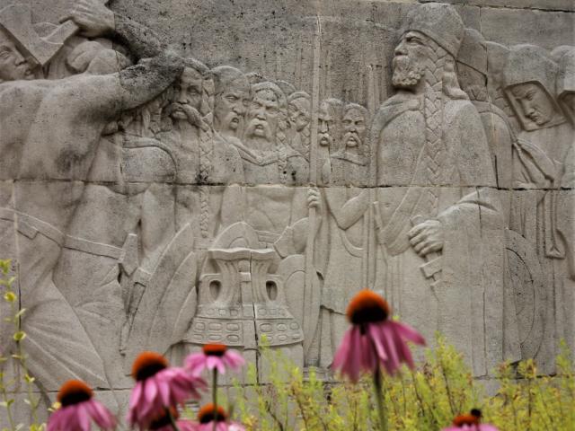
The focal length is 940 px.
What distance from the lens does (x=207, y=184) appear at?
666cm

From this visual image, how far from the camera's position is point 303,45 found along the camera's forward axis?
6910 mm

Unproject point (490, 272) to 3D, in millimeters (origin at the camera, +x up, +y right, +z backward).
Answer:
(-426, 1511, -7020)

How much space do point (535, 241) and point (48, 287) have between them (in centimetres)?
366

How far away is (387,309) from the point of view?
277 cm

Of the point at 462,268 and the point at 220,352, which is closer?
the point at 220,352

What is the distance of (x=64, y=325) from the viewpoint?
20.6 feet

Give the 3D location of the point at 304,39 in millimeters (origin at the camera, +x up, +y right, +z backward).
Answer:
(1292, 122, -6922)

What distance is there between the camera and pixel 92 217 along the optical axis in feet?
21.1

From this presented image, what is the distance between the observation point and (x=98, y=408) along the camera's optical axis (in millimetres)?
2715

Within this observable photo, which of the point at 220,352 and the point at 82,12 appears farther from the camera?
the point at 82,12

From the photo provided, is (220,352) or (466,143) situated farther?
(466,143)

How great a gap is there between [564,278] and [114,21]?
3900mm

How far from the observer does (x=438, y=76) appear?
7008mm

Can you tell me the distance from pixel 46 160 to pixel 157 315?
1290mm

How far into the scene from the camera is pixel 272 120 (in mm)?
6789

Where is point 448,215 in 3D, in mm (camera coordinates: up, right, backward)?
(3, 1191, -6949)

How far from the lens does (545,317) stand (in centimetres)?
726

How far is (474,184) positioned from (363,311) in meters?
4.52

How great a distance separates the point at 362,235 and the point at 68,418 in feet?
14.5

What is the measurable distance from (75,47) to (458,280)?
321cm
